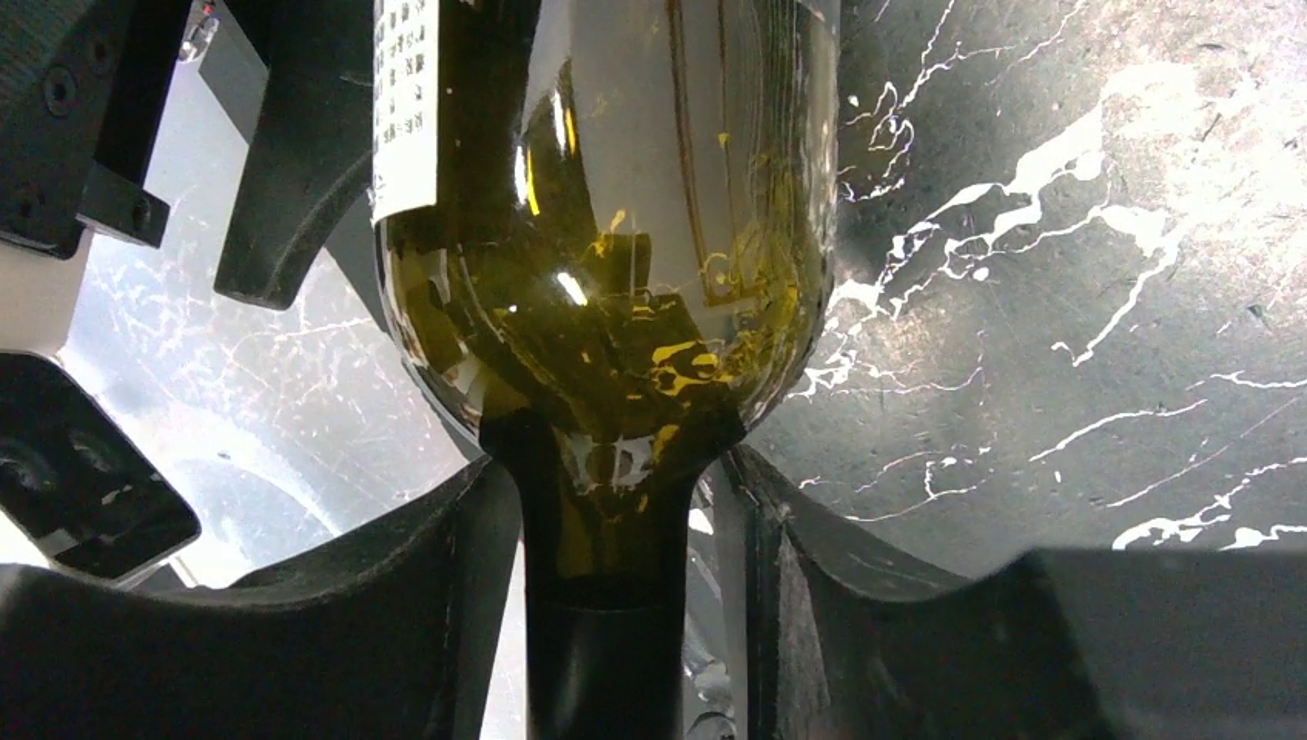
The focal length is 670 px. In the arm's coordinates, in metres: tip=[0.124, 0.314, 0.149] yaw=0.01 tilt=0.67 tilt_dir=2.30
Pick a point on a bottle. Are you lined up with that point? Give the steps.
Bottle: pixel (606, 154)
Where the gripper would land, going straight down: (789, 306)
Offset right in the picture: about 0.020 m (as if seen from straight overhead; perspective puts the point's pixel left of the landing spot)
Offset up in the picture: about 0.067 m
Picture right, in the arm's axes = (cos(yaw), sin(yaw)) = (cos(0.01), sin(0.01)) = (1.000, 0.010)
Picture up, in the arm's axes = (-sin(yaw), cos(yaw)) = (-0.010, 1.000)
Move = offset right * picture right + offset up * picture up = 0.020 * (1.000, 0.010) + 0.067 * (-0.010, 1.000) = (0.019, 0.067) m
Target = tip + move = (0.124, 0.314) + (0.019, 0.067) = (0.143, 0.381) m
Length of the move = sqrt(0.019^2 + 0.067^2) = 0.070 m
Lined up (within 0.02 m)? 0.070 >= 0.02, so no
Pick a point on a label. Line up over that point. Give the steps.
Label: pixel (406, 34)
Where the gripper would land, going straight down: (789, 306)
Offset right in the picture: about -0.010 m
Offset up in the picture: about 0.081 m
Picture right, in the arm's axes = (cos(yaw), sin(yaw)) = (cos(0.01), sin(0.01)) = (1.000, 0.010)
Picture up, in the arm's axes = (-sin(yaw), cos(yaw)) = (-0.010, 1.000)
Move = offset right * picture right + offset up * picture up = -0.010 * (1.000, 0.010) + 0.081 * (-0.010, 1.000) = (-0.011, 0.081) m
Target = tip + move = (0.124, 0.314) + (-0.011, 0.081) = (0.113, 0.395) m
Length of the move = sqrt((-0.011)^2 + 0.081^2) = 0.082 m
Lined up before moving (within 0.02 m)? 0.082 >= 0.02, so no
